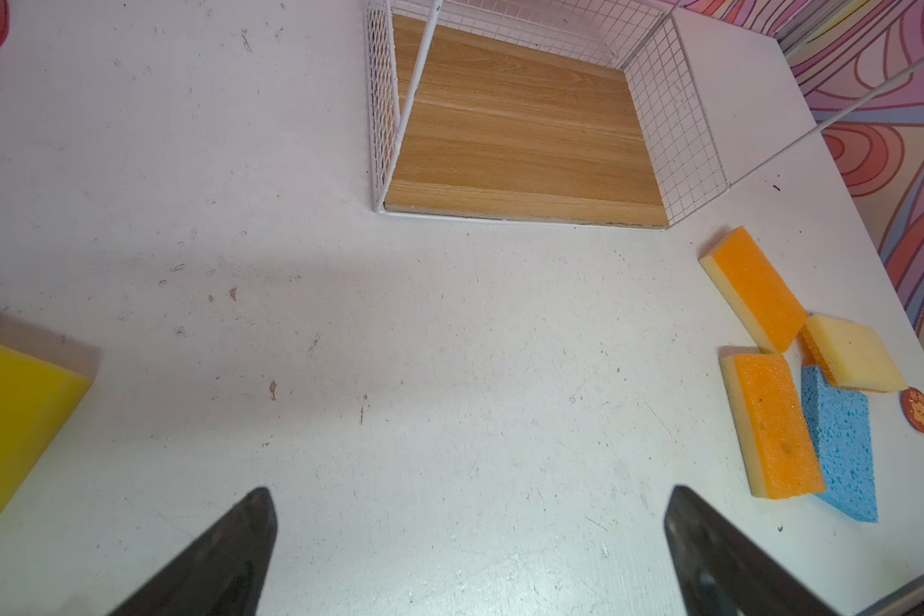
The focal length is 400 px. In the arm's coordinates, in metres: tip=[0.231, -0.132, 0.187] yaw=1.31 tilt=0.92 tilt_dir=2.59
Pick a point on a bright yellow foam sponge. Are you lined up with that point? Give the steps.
Bright yellow foam sponge: at (759, 296)
Spot straight below the gripper: (361, 487)
Gap right in the picture ≈ 0.388 m
Gap up in the picture ≈ 0.164 m
Picture right, in the arm's axes = (cos(yaw), sin(yaw)) = (cos(1.31), sin(1.31)) = (0.258, 0.966)
Picture up, in the arm's axes = (-sin(yaw), cos(yaw)) = (-0.966, 0.258)
Move = gap right · picture right + gap up · picture up = 0.388 · (0.258, 0.966) + 0.164 · (-0.966, 0.258) = (-0.058, 0.417) m
Target = tip + move = (0.231, -0.132) + (-0.058, 0.417) = (0.173, 0.285) m
Length of the move = √((-0.058)² + 0.417²) = 0.421 m
Lined up (within 0.02 m)? 0.421 ≥ 0.02, so no
